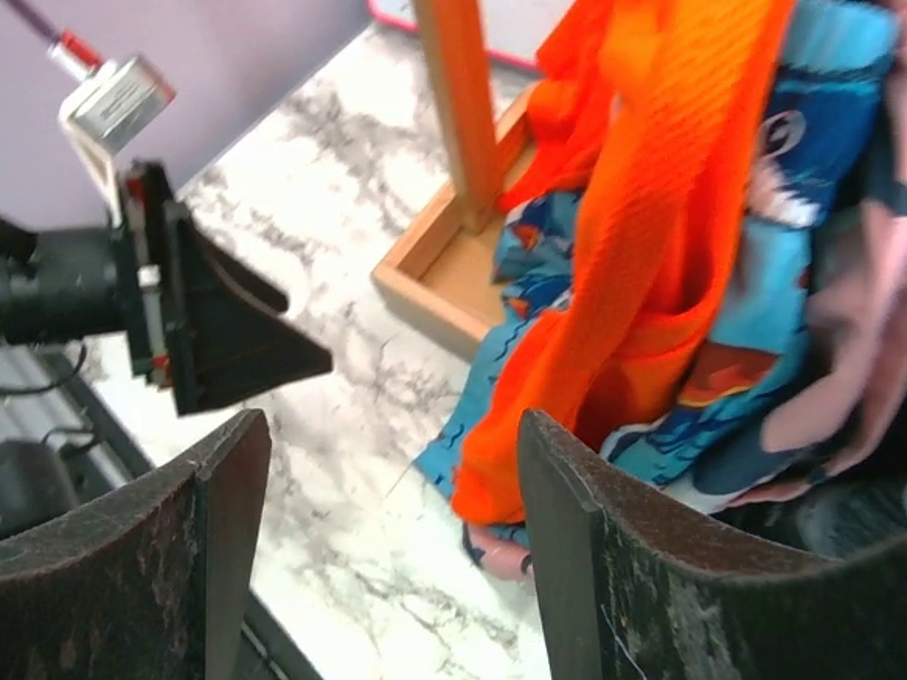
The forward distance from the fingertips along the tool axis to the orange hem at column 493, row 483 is 11 centimeters.
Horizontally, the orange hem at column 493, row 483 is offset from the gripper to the right.
